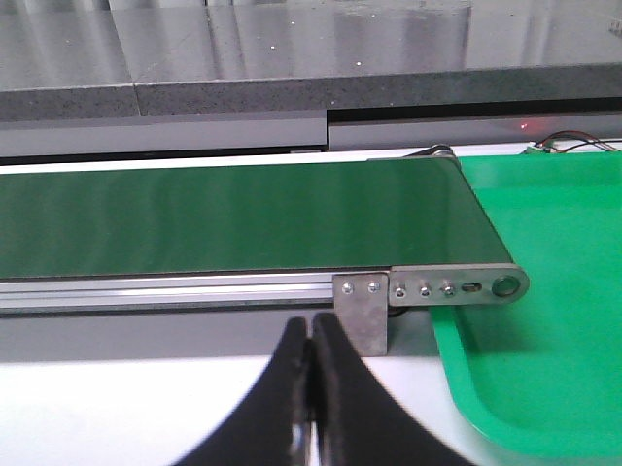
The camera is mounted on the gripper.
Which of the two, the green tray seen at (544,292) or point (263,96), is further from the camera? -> point (263,96)
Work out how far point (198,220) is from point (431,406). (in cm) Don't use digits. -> nineteen centimetres
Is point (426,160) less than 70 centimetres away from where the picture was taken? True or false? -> true
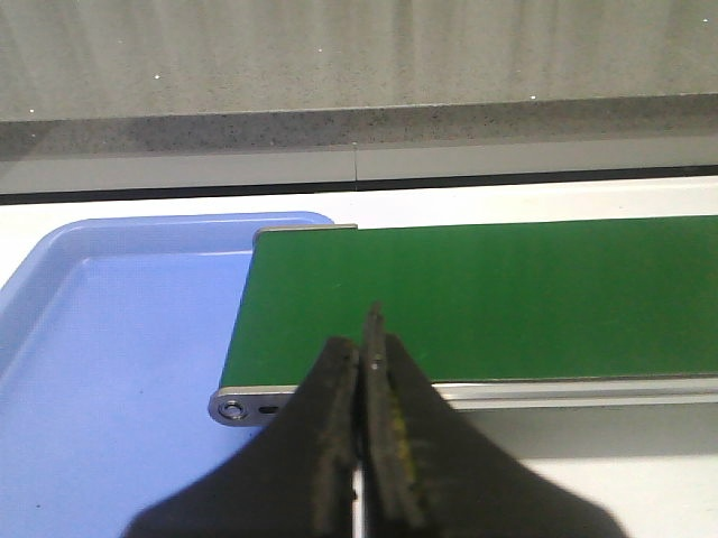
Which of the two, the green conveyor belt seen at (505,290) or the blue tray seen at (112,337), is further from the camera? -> the blue tray
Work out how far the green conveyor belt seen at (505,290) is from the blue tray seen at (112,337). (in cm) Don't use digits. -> thirty centimetres
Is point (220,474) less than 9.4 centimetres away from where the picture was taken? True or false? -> true
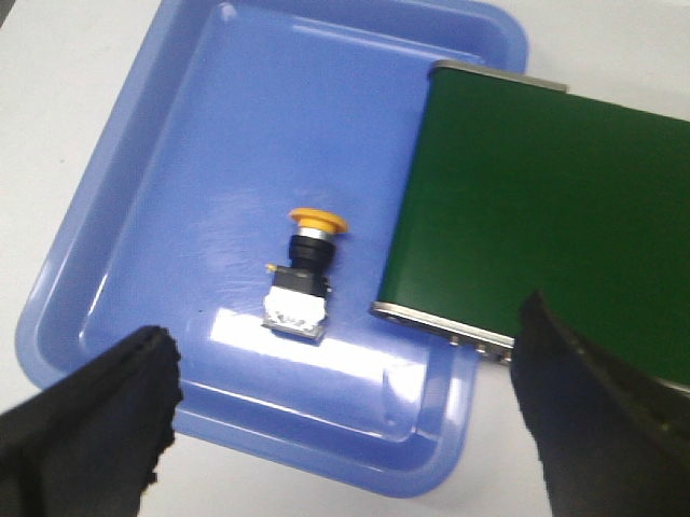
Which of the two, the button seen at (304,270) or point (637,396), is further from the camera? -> the button seen at (304,270)
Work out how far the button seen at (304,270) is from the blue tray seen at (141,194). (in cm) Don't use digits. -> fourteen centimetres
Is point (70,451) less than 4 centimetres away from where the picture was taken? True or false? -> false
